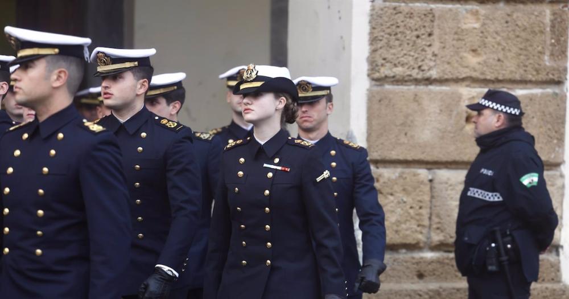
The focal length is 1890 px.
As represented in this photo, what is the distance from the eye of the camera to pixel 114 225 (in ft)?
21.0

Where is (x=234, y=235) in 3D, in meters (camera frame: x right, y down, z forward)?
(-0.22, 0.37, 8.17)

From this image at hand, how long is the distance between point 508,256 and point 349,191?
110cm

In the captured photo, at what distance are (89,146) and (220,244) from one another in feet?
6.49

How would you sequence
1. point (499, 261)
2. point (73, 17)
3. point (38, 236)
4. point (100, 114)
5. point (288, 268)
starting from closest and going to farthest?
1. point (38, 236)
2. point (288, 268)
3. point (499, 261)
4. point (100, 114)
5. point (73, 17)

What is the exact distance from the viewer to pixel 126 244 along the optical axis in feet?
21.4

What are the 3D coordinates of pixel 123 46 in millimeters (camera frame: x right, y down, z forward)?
(-1211, -771, 14211)

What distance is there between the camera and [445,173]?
12.1 m

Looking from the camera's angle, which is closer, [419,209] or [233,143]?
[233,143]

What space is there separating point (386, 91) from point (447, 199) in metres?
0.81

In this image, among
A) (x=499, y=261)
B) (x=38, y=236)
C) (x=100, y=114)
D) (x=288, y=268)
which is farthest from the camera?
(x=100, y=114)

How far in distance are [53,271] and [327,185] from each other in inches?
76.8

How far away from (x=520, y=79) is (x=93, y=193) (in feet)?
20.5

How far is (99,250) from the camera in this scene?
6.31 metres

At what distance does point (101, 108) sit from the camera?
12625 mm

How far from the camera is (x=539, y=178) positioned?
1054 cm

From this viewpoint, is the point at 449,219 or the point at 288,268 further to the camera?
the point at 449,219

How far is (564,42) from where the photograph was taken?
12.3 m

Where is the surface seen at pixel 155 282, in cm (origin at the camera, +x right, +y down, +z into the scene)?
(-54, 55, 786)

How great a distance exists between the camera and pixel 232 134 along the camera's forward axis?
1187 centimetres

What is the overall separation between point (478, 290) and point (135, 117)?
9.89ft

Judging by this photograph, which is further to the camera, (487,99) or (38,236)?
(487,99)

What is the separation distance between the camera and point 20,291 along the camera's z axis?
6.36m
